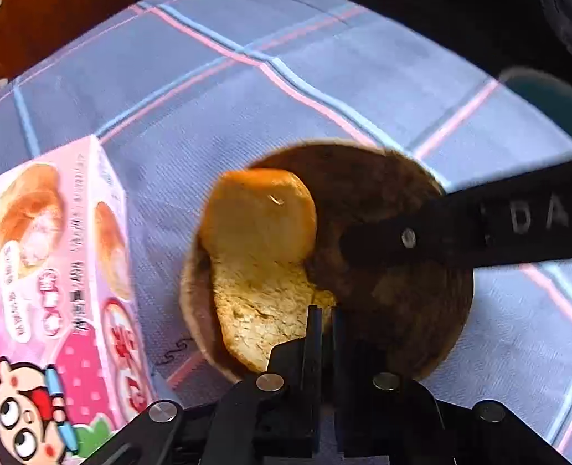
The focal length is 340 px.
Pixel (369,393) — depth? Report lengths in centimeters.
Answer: 7.6 cm
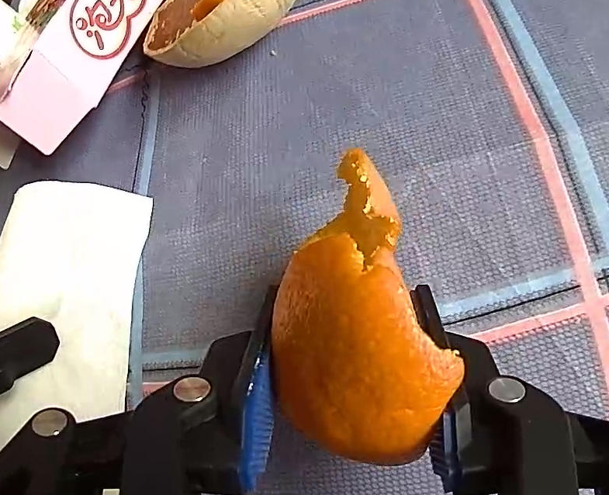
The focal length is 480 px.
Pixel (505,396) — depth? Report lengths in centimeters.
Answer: 7.6 cm
